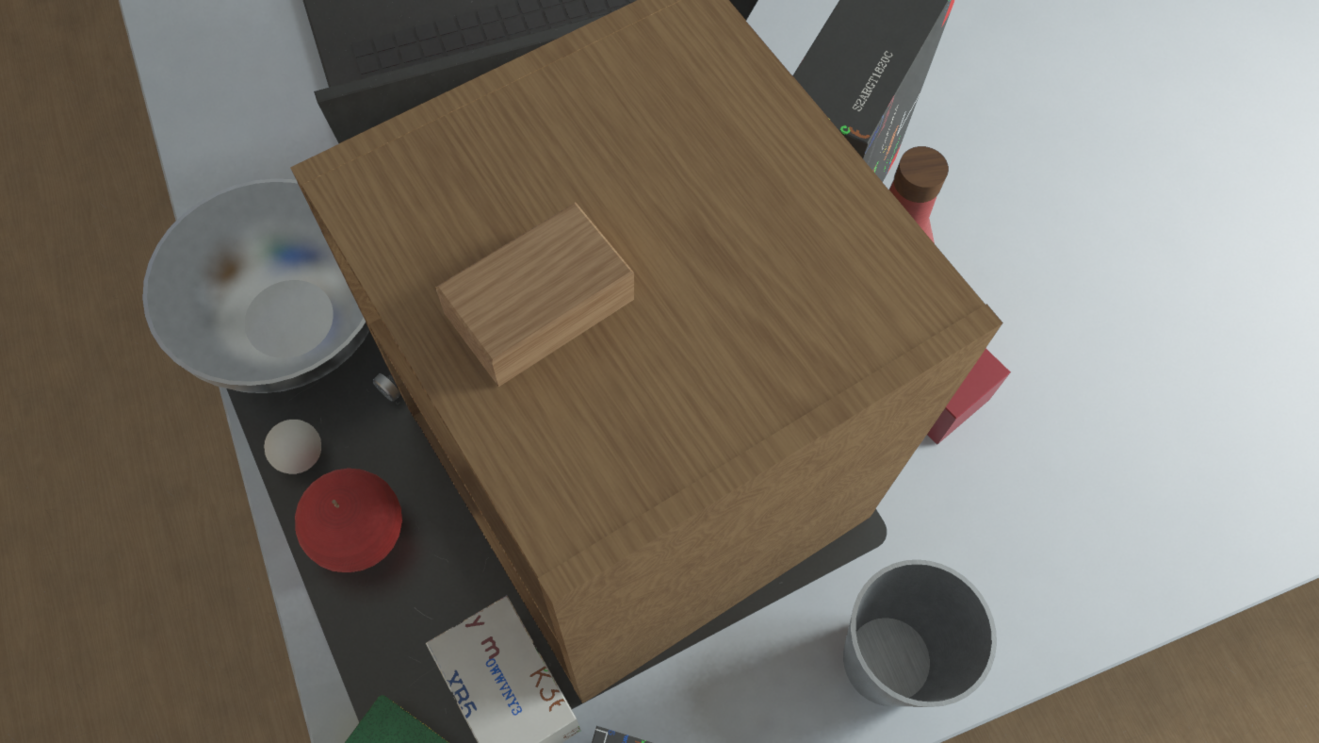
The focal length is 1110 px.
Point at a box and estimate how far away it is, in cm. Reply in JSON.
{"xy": [502, 680], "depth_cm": 70.1}
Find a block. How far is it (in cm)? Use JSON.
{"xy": [536, 293], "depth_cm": 49.7}
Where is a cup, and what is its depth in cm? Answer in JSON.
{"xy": [919, 636], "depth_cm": 78.4}
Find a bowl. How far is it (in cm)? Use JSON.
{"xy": [252, 291], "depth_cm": 88.1}
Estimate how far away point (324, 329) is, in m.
0.871
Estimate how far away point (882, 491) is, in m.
0.753
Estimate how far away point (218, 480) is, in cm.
154.8
